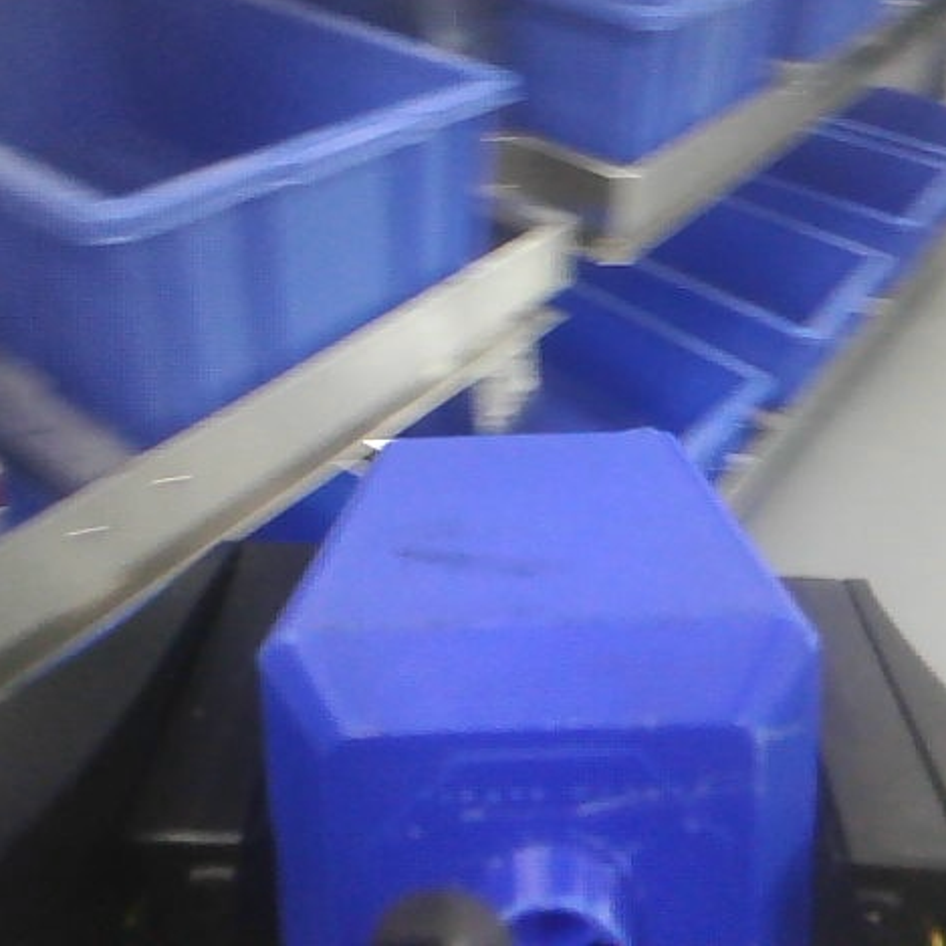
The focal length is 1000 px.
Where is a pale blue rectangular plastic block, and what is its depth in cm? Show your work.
Position in the image: (541, 668)
Edge pixels: (265, 688), (817, 688)
Apparent span = 817 − 265 = 552 px
Physical span ≈ 4.3 cm
Depth = focal length × physical span / apparent span = 1000 × 4.3 / 552 = 7.8 cm
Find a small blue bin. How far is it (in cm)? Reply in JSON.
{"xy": [618, 372], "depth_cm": 141.8}
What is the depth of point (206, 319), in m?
0.632
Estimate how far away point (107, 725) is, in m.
0.080
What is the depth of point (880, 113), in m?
2.473
